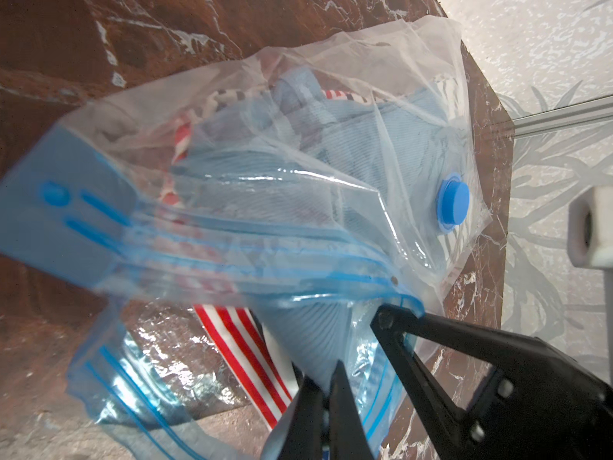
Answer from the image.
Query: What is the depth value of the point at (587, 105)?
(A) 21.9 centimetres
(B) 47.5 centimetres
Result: (B) 47.5 centimetres
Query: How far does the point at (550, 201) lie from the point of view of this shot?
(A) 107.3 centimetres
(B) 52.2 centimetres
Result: (B) 52.2 centimetres
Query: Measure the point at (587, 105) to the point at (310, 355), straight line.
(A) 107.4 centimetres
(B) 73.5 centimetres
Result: (B) 73.5 centimetres
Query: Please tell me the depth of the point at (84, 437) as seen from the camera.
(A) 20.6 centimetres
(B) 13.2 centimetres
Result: (B) 13.2 centimetres
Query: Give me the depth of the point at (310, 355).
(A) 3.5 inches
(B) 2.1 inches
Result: (A) 3.5 inches
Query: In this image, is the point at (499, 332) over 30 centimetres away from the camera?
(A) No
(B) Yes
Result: (A) No
